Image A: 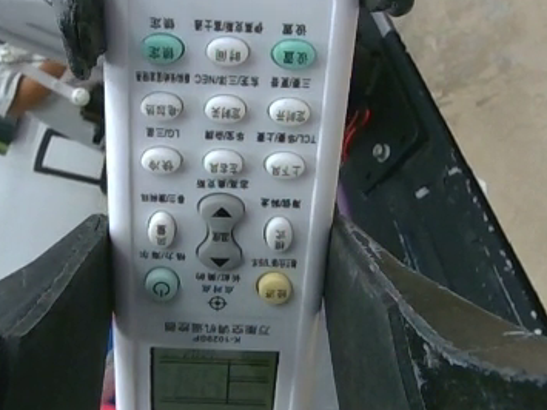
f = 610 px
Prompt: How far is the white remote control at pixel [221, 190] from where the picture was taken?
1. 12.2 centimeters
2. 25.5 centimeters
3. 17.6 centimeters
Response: 1

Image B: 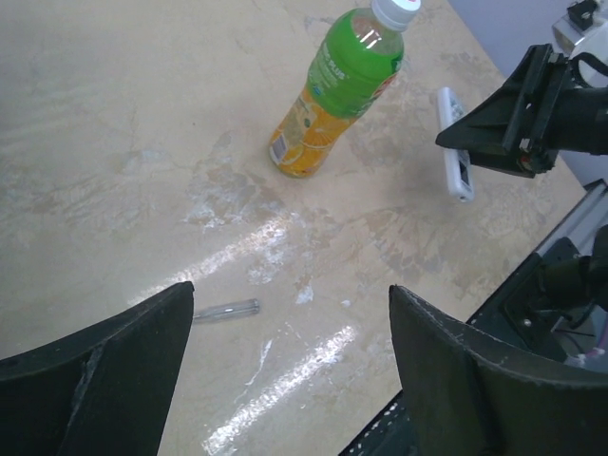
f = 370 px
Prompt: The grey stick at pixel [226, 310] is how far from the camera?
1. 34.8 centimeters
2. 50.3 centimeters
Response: 1

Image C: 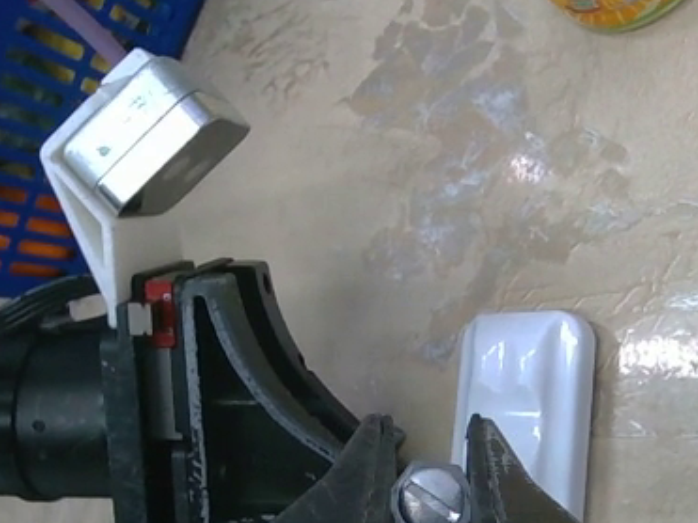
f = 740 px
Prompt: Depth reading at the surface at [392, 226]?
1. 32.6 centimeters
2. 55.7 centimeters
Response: 1

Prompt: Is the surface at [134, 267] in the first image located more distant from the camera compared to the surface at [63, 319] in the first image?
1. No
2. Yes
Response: 2

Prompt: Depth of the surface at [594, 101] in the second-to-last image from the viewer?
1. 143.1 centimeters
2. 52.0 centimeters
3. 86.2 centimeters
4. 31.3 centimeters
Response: 4

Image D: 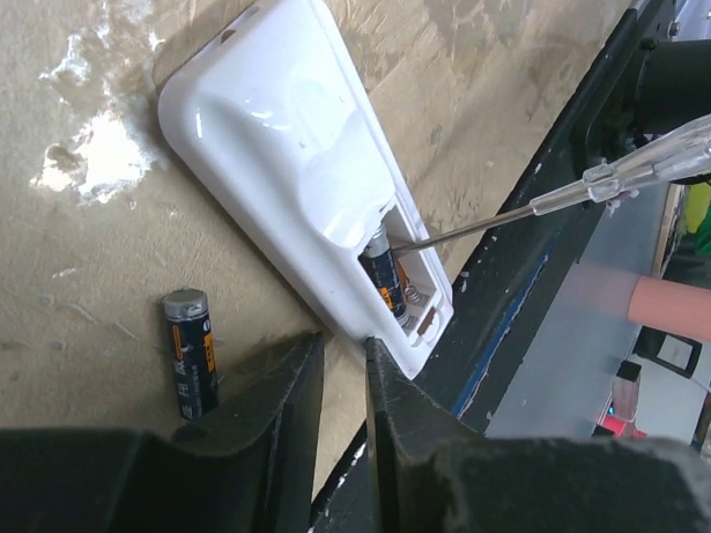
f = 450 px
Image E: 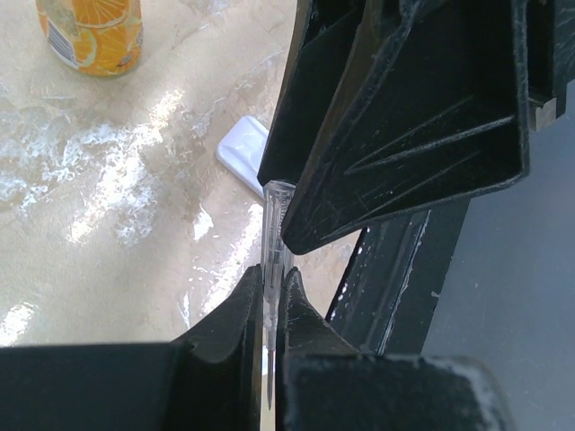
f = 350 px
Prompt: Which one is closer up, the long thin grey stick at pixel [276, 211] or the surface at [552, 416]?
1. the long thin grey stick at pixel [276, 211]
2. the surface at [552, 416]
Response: 1

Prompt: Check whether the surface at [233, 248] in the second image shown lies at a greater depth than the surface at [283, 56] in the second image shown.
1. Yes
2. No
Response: 2

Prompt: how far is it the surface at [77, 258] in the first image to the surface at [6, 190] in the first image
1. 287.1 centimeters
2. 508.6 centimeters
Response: 1

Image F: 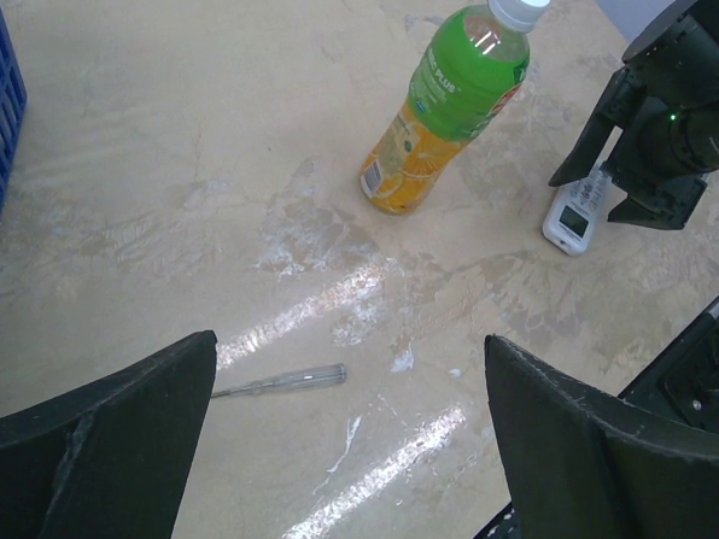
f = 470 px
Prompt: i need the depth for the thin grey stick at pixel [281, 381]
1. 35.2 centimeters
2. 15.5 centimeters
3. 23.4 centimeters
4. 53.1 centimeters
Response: 1

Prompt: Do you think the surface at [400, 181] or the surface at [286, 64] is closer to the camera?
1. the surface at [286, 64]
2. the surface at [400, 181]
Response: 2

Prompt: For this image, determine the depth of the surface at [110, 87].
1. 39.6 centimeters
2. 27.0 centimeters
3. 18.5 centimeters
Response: 1

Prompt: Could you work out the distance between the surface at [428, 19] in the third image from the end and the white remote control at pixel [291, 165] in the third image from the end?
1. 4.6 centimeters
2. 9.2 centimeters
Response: 2

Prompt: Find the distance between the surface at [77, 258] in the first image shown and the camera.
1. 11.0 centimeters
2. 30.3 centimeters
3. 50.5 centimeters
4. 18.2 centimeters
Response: 1

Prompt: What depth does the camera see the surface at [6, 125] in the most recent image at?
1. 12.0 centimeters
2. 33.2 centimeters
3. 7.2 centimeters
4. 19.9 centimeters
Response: 2

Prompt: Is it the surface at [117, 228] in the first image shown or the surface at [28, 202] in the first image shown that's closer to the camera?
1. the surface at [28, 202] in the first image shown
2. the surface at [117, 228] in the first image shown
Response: 2

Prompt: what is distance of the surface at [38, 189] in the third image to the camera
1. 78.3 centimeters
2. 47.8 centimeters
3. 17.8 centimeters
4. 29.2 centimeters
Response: 2

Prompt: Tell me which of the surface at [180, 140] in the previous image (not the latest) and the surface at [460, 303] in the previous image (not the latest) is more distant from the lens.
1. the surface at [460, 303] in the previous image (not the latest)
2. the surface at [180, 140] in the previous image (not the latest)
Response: 1

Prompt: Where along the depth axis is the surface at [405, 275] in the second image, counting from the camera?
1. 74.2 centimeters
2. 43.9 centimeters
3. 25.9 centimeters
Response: 2

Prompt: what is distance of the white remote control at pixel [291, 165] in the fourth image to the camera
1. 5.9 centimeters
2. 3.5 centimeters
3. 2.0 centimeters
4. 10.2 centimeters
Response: 4

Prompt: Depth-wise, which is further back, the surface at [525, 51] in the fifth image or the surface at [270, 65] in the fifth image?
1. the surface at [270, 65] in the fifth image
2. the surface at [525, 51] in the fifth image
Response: 1

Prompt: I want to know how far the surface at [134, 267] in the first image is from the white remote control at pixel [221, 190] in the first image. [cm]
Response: 2.6 centimeters

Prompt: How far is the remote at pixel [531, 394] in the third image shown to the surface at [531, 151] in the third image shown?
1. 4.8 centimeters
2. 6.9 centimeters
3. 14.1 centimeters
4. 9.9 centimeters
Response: 4

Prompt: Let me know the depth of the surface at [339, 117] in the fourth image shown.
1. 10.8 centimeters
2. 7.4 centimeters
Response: 1

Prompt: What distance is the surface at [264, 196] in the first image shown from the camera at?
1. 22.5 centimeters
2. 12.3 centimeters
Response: 2

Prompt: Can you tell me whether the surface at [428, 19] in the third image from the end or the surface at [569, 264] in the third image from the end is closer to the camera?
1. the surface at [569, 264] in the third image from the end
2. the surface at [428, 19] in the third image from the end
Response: 2

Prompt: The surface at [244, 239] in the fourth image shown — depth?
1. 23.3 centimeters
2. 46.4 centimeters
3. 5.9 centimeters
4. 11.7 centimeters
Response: 4

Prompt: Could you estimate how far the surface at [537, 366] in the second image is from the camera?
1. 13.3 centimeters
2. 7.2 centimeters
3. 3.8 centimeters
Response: 2

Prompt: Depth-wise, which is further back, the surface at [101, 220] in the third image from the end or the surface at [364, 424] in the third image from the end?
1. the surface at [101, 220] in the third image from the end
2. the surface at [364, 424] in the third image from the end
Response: 2

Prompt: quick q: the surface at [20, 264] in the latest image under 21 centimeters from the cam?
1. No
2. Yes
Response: 1

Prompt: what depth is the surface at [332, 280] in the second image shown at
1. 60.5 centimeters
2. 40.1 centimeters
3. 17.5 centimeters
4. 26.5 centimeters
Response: 2

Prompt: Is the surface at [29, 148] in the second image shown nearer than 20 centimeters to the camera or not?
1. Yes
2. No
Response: 2

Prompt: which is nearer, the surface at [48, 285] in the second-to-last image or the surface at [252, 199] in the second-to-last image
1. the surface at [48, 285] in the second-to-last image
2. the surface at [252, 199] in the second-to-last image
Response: 1

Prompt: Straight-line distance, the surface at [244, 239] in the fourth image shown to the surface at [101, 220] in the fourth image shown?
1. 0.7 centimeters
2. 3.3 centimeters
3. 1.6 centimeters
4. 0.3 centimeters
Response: 2

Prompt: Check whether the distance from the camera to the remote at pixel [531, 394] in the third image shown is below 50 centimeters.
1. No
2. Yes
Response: 2

